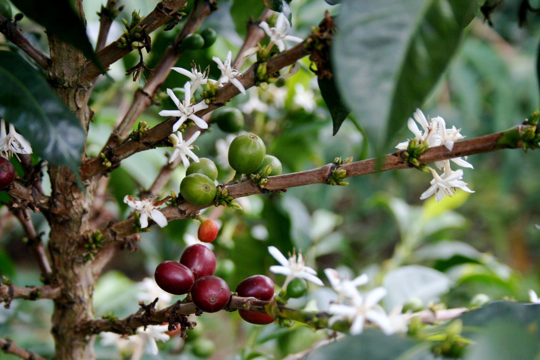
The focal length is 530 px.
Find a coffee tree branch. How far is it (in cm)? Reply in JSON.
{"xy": [350, 170], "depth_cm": 21.0}
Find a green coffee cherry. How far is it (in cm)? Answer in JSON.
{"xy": [246, 153], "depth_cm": 22.5}
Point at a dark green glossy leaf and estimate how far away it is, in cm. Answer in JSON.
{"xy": [333, 102], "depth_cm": 21.6}
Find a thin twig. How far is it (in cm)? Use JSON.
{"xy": [249, 306], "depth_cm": 20.0}
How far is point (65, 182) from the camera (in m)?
0.241
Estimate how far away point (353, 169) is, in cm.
20.9
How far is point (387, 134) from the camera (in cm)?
15.6
